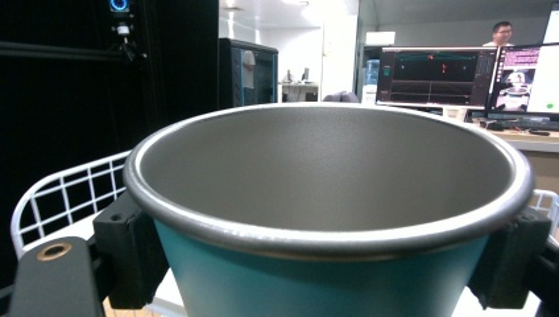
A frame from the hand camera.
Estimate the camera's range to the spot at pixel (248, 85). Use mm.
~1607 millimeters
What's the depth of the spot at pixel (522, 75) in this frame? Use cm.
~151.0 centimeters
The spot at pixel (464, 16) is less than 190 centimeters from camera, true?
no
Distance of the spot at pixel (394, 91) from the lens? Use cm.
~174.5 centimeters
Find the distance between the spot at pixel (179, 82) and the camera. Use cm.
~137.1 centimeters
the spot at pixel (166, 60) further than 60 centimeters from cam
yes
